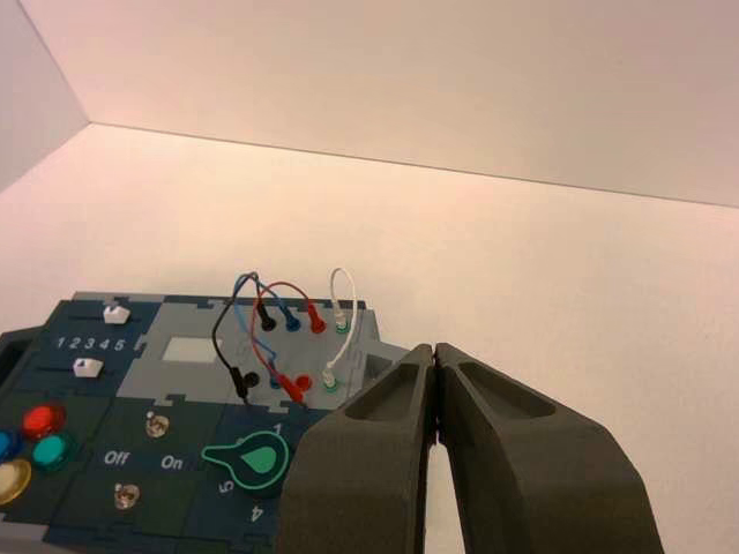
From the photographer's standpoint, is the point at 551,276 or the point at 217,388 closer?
the point at 217,388

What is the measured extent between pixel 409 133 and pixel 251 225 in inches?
9.83

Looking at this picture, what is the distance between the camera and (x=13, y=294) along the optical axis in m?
0.65

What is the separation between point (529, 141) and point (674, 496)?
427 mm

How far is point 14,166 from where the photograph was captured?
812 mm

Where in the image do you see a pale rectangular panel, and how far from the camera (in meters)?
(189,350), 0.442 meters

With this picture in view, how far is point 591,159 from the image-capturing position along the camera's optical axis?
59.9cm

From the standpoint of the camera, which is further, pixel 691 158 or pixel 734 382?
pixel 691 158

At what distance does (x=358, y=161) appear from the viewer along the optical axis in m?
0.74

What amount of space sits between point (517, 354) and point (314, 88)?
1.471 ft

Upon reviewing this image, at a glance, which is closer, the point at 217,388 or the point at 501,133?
the point at 217,388

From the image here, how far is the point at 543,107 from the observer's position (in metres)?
0.58

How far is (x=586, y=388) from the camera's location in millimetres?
450

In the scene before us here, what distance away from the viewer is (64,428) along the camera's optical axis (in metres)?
0.41

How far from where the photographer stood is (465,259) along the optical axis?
58.1 centimetres

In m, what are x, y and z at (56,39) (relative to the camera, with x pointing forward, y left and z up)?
(0.794, 0.483, 0.368)

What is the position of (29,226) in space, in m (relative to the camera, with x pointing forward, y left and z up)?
(0.743, 0.489, 0.073)

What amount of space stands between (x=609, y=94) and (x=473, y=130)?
0.549ft
